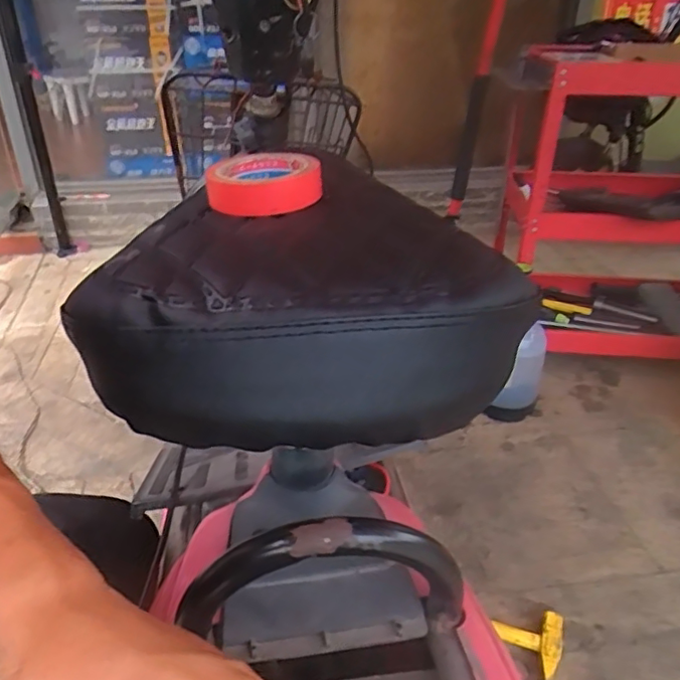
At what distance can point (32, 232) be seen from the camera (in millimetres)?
1927

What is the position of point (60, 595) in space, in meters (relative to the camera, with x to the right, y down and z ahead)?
(-0.090, 0.083, 0.190)

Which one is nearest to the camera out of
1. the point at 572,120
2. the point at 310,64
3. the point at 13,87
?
the point at 310,64

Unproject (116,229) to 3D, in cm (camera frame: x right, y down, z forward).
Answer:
(-74.0, -36.4, 194.4)

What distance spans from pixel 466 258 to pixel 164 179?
1961 mm

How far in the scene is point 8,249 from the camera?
1.905 meters

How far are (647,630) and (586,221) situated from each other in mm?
844

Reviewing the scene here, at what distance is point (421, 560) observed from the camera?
0.958 ft

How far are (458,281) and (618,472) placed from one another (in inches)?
45.54

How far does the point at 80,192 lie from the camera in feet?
6.310

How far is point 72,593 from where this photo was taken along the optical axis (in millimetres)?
192

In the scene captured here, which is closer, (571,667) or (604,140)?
(571,667)

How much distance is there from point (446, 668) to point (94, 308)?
254 mm

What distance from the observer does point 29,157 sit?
184.5 centimetres

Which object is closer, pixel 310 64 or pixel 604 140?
pixel 310 64

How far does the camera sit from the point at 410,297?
224 millimetres

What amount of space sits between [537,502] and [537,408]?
30.4 cm

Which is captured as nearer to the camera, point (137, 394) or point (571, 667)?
point (137, 394)

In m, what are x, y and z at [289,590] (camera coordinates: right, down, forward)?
(-0.030, 0.147, 0.343)

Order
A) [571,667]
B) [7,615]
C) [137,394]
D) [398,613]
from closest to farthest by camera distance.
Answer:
[7,615] < [137,394] < [398,613] < [571,667]

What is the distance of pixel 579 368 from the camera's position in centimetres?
156.0

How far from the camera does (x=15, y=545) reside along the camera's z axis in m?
0.191

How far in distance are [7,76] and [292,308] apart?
1.887 m
